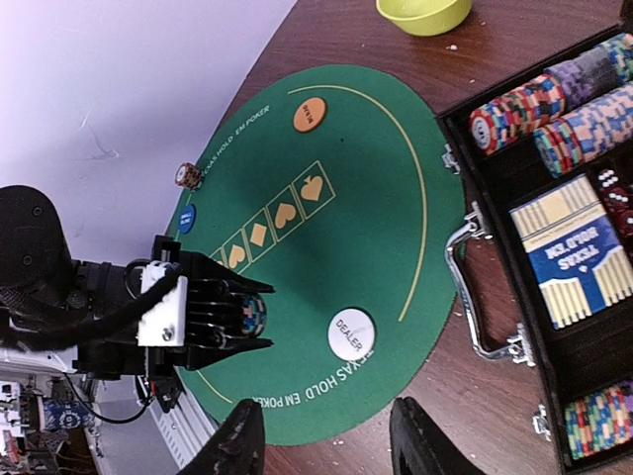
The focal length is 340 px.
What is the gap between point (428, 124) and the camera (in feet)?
0.985

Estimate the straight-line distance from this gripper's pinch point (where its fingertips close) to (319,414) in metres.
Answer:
0.231

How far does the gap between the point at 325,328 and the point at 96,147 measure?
48.8 centimetres

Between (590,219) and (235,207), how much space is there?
15.84 inches

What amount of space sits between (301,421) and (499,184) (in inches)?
11.23

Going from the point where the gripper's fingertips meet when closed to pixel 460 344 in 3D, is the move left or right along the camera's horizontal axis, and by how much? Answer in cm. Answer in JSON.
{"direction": "right", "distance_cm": 10.7}

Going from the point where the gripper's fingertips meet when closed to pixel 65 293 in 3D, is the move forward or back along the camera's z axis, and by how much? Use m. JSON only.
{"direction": "forward", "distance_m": 0.073}

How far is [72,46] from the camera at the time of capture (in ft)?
1.201

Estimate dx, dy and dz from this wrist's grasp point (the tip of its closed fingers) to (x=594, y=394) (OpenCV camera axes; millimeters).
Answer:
(171, 46, 54)

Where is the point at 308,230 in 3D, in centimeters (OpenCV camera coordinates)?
(-1.4, -0.5, 35.8)

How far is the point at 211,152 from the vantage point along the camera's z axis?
0.532 m

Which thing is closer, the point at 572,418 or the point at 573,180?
the point at 572,418

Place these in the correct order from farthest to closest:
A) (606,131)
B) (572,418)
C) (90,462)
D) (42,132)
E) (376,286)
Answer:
1. (90,462)
2. (42,132)
3. (376,286)
4. (606,131)
5. (572,418)

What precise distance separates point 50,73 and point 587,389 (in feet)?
2.371

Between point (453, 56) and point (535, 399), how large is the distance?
1.071 feet

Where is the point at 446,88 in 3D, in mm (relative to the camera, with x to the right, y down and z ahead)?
(125, -146, 299)

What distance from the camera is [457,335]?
0.791ft

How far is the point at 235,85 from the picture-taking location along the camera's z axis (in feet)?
1.832

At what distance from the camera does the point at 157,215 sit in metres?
0.602

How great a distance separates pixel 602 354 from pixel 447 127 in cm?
21.4

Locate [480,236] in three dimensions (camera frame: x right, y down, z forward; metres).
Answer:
(0.116, 0.001, 0.226)

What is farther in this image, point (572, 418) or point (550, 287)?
point (550, 287)

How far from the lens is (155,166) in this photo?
1.819ft

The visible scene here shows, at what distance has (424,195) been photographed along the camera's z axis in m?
0.286

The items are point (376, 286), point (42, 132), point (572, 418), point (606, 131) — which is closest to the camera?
point (572, 418)

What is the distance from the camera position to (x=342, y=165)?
1.152 feet

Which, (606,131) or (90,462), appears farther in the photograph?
(90,462)
